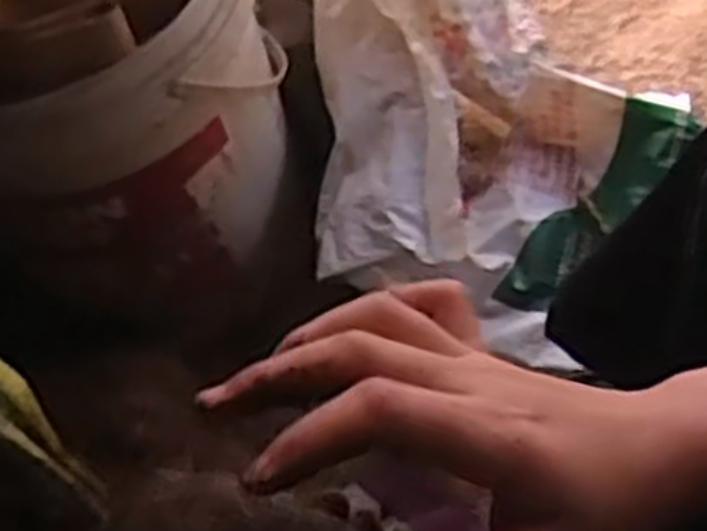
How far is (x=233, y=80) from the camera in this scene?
2.763 ft

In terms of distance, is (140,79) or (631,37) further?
(631,37)

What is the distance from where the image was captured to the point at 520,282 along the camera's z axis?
1.010 metres

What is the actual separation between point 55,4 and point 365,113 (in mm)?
309

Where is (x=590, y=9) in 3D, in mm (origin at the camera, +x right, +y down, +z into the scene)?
(266, -287, 1227)

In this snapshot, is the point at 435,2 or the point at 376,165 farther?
the point at 435,2

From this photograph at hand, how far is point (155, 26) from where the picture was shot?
2.477ft

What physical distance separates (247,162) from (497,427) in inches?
24.48

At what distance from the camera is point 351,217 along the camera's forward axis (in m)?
0.927

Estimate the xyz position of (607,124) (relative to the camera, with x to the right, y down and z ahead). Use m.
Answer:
(0.244, -0.136, 1.046)

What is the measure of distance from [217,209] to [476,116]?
11.21 inches

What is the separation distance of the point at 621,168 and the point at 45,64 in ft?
1.790

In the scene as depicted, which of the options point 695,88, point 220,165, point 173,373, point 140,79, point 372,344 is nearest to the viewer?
point 372,344

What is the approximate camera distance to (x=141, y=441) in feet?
2.860

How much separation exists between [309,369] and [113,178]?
0.556m

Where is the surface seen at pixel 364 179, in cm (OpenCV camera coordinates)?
(1.0, -7.3, 94.1)

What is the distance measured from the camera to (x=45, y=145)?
798 millimetres

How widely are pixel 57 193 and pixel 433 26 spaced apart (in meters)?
0.387

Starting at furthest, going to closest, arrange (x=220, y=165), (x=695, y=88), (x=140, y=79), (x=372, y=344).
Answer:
(x=695, y=88) > (x=220, y=165) > (x=140, y=79) > (x=372, y=344)

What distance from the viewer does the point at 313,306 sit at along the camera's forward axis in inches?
43.67

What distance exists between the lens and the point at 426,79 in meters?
0.960

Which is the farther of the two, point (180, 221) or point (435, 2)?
point (435, 2)

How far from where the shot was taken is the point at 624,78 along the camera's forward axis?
1.163m
